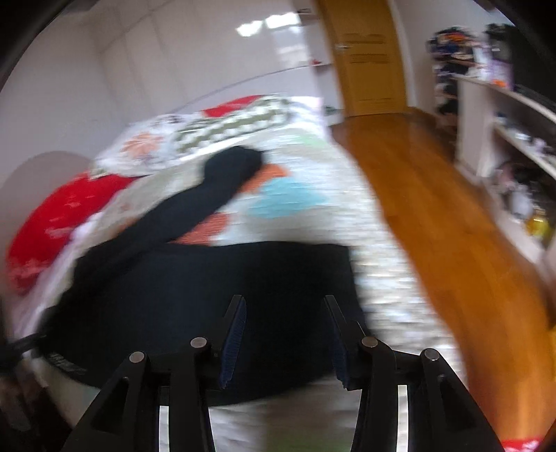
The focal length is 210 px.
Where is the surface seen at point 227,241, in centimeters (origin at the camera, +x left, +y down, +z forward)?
(6.3, -0.7, 25.7)

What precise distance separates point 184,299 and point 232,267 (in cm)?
6.1

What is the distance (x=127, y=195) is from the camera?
59.6cm

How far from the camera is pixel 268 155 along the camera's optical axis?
40.9cm

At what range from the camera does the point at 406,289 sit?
193 mm

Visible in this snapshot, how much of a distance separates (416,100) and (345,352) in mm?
3132

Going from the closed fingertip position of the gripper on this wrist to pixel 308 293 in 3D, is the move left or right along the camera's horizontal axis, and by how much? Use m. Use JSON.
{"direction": "right", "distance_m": 0.023}

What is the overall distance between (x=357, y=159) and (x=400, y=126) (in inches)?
41.48

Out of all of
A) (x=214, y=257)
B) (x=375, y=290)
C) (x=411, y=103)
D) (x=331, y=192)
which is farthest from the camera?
(x=411, y=103)

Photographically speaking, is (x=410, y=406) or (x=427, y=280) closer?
(x=410, y=406)

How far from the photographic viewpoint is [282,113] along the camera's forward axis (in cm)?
55.9

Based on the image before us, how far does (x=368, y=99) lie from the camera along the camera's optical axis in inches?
80.83

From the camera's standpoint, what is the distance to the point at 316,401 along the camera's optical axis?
0.375ft

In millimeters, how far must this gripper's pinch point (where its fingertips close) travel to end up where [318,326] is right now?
43

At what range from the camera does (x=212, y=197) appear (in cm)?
33.3

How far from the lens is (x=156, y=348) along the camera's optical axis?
170 mm

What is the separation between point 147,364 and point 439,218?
1.156 meters

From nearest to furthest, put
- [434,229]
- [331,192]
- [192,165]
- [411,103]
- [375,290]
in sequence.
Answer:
[375,290] < [331,192] < [192,165] < [434,229] < [411,103]

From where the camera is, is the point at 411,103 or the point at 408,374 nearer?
the point at 408,374

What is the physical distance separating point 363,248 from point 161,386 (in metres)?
0.223

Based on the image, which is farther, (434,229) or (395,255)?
(434,229)

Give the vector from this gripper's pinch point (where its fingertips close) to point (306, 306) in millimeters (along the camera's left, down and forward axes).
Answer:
(-21, 11, 37)

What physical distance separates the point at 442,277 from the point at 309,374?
799 millimetres

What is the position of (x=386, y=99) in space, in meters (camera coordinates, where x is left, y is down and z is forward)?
(-1.391, -1.898, 2.028)

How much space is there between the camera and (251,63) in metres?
1.424

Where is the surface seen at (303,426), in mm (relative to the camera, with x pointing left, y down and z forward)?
(-16, 115, 101)

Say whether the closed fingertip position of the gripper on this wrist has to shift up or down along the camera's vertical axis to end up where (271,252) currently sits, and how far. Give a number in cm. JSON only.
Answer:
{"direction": "up", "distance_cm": 3.1}
